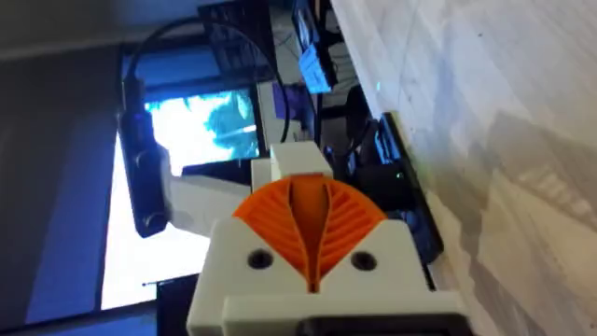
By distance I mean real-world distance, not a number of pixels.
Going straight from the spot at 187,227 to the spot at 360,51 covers twelve inches.
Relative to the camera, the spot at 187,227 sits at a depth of twelve inches.
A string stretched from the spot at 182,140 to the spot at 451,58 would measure sixty-three inches.
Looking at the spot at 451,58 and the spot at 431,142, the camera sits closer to the spot at 451,58.
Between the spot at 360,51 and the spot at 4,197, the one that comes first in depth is the spot at 360,51.
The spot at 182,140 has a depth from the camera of sixty-six inches.
